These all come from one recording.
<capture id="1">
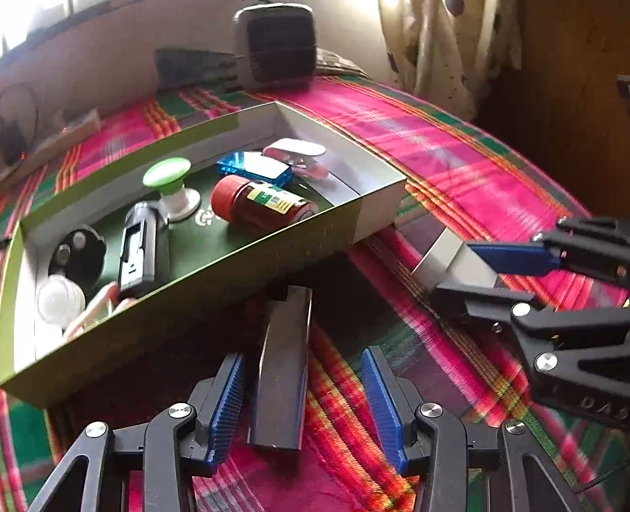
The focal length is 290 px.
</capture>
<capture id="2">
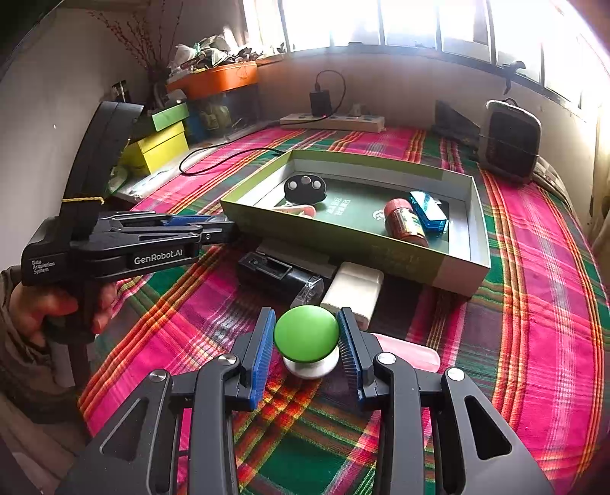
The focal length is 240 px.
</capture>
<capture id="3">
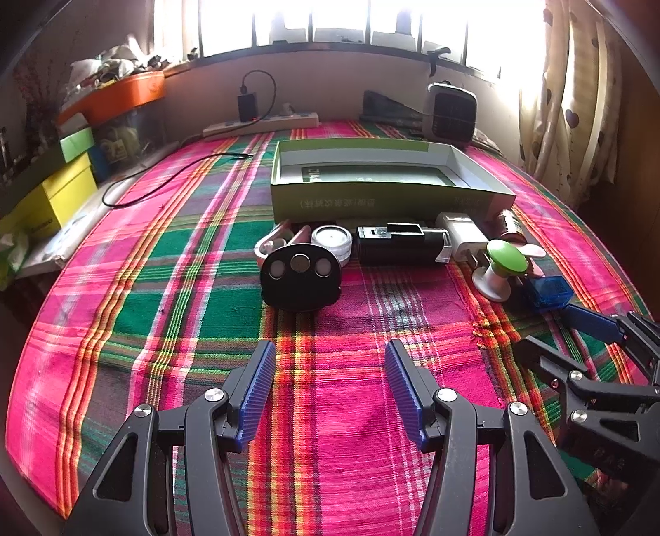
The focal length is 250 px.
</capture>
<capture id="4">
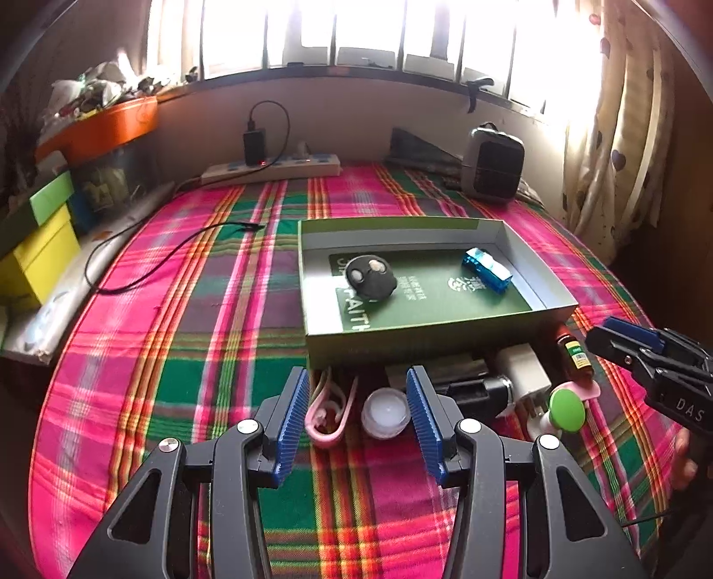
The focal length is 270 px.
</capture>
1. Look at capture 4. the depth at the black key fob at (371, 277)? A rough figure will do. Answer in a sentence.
The black key fob at (371, 277) appears at a camera distance of 220 millimeters.
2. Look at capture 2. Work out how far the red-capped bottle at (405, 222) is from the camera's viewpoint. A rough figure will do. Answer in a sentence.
The distance from the camera to the red-capped bottle at (405, 222) is 168 millimeters.
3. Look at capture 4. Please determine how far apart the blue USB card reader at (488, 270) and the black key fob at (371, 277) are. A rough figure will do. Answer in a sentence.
The estimated distance from the black key fob at (371, 277) to the blue USB card reader at (488, 270) is 124 millimeters.
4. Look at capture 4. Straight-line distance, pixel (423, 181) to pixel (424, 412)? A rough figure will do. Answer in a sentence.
Measured point to point, pixel (423, 181) and pixel (424, 412) are 482 millimeters apart.
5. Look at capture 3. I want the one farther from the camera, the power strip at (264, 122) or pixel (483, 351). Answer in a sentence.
Between the power strip at (264, 122) and pixel (483, 351), the object deeper in the scene is the power strip at (264, 122).
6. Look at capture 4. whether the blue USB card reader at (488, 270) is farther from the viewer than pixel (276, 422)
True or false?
true
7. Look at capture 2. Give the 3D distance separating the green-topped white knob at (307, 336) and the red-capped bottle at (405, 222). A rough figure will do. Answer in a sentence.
The red-capped bottle at (405, 222) lies at a distance from the green-topped white knob at (307, 336) of about 116 millimeters.
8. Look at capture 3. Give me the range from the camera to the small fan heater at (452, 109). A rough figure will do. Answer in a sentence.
Measured from the camera, the small fan heater at (452, 109) is 377 millimeters away.
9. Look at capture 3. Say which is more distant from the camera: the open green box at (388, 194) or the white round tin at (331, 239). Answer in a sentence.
Checking the open green box at (388, 194) against the white round tin at (331, 239), the farther from the camera turns out to be the open green box.
